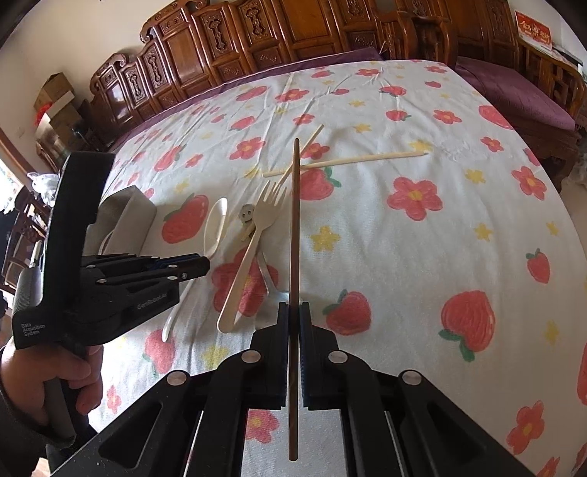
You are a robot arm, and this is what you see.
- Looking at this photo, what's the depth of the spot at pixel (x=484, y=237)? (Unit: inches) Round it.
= 6
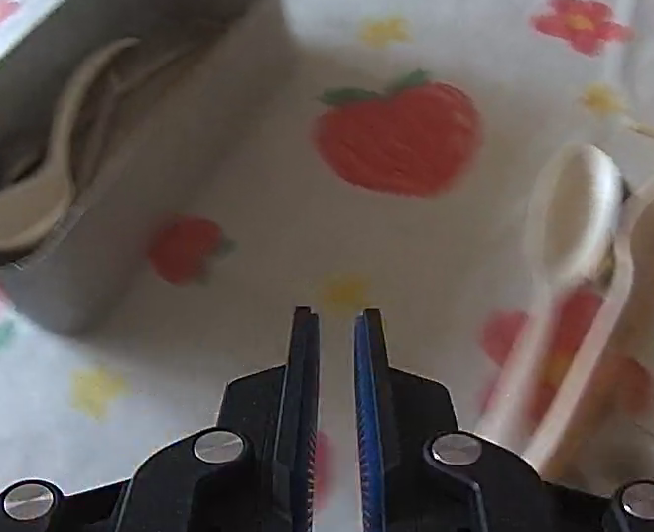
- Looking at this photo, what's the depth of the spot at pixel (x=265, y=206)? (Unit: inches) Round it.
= 11
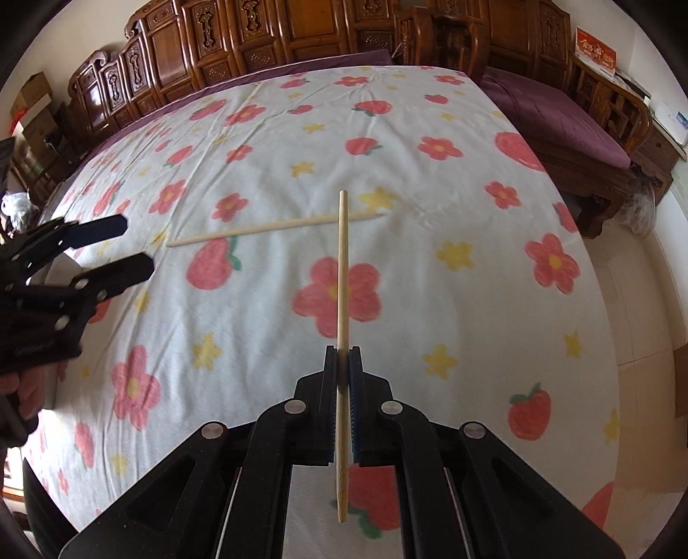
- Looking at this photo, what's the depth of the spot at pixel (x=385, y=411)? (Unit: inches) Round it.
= 3
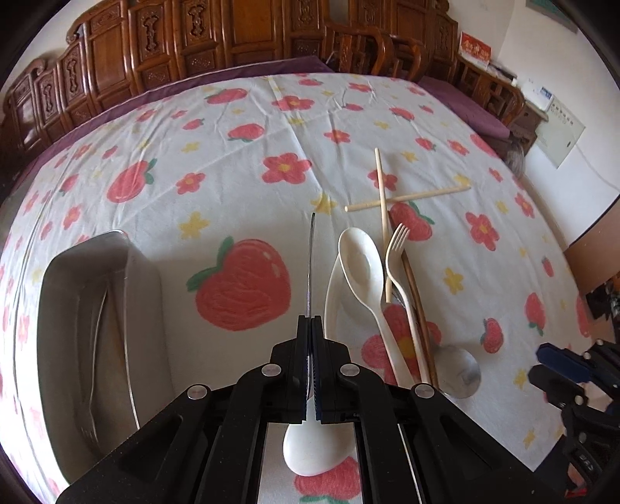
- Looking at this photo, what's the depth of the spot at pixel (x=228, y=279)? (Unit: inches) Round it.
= 7
